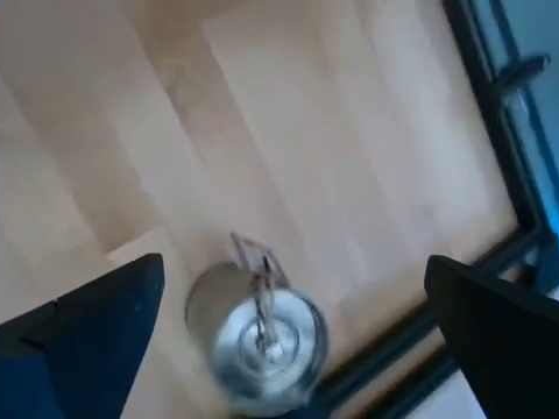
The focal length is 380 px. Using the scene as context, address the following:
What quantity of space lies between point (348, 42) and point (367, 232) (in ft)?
0.563

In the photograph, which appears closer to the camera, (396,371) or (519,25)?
(396,371)

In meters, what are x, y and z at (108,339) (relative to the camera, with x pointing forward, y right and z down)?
(0.074, -0.034, 0.026)

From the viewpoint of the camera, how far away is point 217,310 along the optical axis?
0.229m

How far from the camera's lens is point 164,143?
0.278m

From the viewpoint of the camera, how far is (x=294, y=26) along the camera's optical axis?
0.316 metres

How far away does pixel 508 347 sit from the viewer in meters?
0.078

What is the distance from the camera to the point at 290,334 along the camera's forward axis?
0.757 ft

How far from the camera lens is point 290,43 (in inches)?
12.40

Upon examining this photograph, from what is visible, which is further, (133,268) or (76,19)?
(76,19)

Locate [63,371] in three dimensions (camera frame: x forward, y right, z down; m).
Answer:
(0.061, -0.036, 0.027)

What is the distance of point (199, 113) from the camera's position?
11.33 inches

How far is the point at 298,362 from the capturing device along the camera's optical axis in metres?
0.234

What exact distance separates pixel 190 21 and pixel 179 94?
0.186 feet

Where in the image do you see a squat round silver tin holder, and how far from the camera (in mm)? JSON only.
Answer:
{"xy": [256, 335], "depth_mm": 221}

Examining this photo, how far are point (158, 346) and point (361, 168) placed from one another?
0.227 metres

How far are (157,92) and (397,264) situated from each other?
264 millimetres

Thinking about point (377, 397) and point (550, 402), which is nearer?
point (550, 402)
